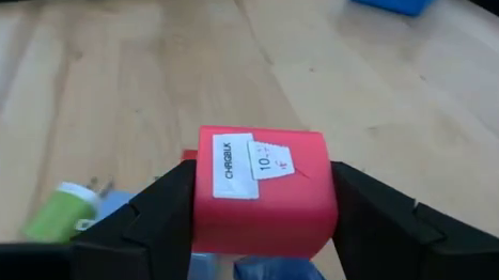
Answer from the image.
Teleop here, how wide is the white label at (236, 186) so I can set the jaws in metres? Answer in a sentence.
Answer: Side to side, the width of the white label at (236, 186) is about 0.010 meters.
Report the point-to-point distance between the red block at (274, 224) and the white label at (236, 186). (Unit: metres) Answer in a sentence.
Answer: In the real scene, the red block at (274, 224) and the white label at (236, 186) are separated by 0.014 meters, point to point.
